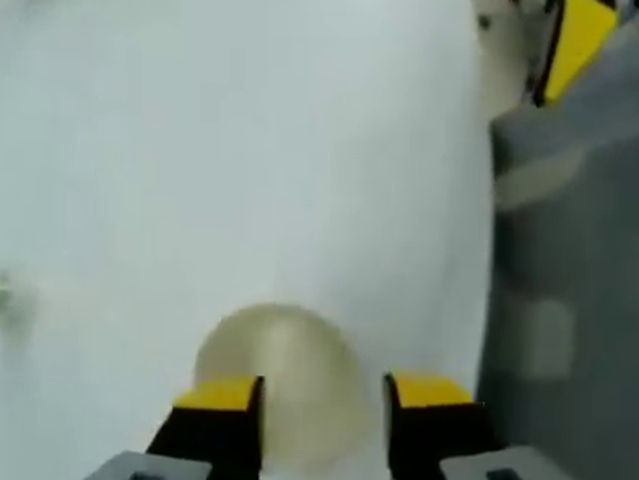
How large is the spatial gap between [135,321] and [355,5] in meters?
0.346

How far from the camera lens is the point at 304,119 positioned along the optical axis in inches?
10.26

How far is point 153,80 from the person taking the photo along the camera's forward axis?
0.279 meters

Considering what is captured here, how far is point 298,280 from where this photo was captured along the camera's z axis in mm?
239

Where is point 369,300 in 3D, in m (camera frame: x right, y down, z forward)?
(0.035, 0.041, 0.234)

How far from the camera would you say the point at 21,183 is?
272mm

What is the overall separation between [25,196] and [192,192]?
0.216m

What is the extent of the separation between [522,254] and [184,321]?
0.262 metres

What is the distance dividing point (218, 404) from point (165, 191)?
0.215 metres

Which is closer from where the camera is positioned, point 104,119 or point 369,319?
point 369,319

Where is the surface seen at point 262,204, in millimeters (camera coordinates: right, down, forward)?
(-41, -26, 250)

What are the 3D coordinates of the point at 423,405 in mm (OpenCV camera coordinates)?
(28, 45, 83)

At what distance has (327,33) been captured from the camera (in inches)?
10.87

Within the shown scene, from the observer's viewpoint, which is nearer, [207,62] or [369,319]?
[369,319]

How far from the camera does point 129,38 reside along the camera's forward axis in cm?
29.5

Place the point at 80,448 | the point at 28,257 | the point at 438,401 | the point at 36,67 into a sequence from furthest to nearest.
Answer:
1. the point at 36,67
2. the point at 28,257
3. the point at 80,448
4. the point at 438,401

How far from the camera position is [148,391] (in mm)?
228

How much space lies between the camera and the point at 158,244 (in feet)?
0.818

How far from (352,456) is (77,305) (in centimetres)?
25.5

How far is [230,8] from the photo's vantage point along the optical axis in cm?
29.1

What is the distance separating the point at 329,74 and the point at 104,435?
367mm

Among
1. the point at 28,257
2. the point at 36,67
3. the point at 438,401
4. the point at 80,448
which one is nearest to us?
the point at 438,401

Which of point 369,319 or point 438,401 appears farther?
point 369,319
